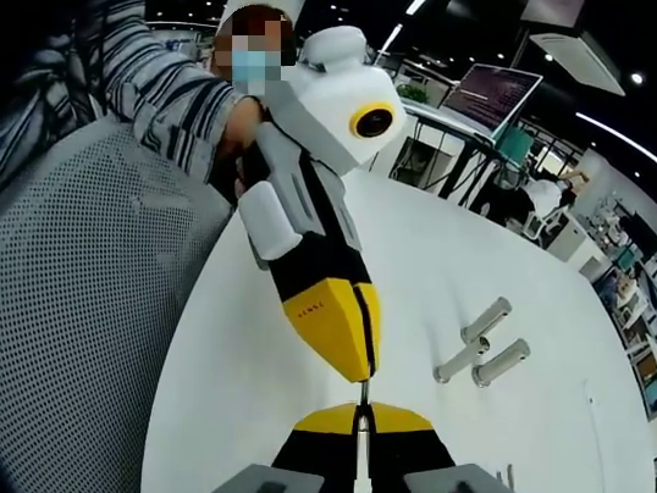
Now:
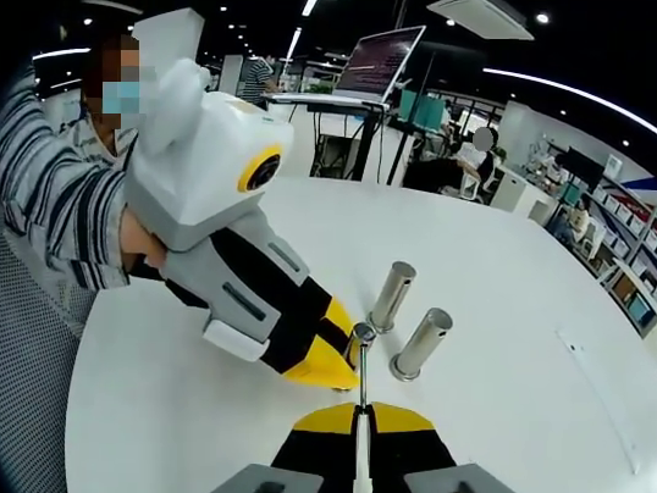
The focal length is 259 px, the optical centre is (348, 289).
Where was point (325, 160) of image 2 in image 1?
[408, 162]
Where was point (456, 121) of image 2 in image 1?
[534, 155]
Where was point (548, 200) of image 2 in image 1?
[603, 259]
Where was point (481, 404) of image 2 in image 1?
[521, 418]
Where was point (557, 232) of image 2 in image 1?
[602, 293]
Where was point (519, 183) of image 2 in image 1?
[580, 234]
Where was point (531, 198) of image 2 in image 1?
[588, 252]
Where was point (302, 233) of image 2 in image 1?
[413, 242]
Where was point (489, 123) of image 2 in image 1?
[564, 166]
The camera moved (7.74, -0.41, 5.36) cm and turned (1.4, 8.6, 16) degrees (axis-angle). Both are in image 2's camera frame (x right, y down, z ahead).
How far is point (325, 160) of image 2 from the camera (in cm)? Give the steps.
Match in image 1: (408, 162)
Lens distortion: too large to triangulate
Estimated depth ≈ 213.5 cm
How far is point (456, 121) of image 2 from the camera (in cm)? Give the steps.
Match in image 1: (534, 155)
Lens distortion: too large to triangulate
Estimated depth ≈ 399.9 cm
